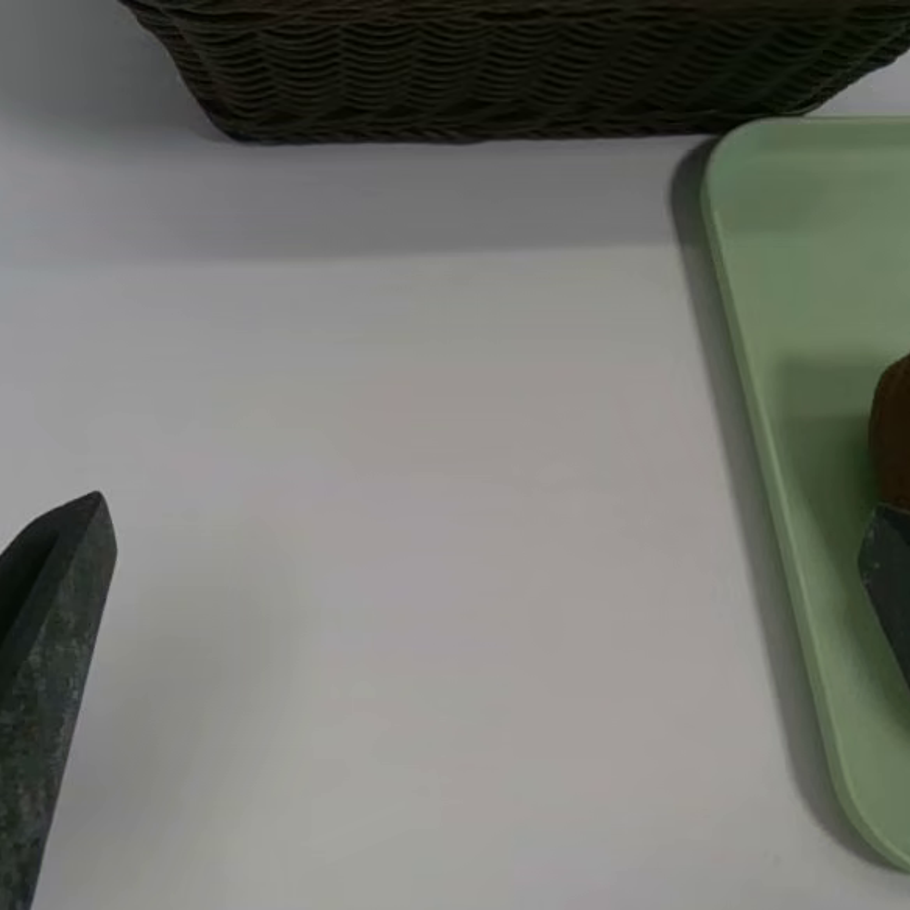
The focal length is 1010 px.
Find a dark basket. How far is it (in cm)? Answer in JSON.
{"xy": [304, 67], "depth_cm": 30.7}
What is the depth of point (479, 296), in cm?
34.7
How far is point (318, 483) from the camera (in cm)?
31.8
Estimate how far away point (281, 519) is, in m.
0.313
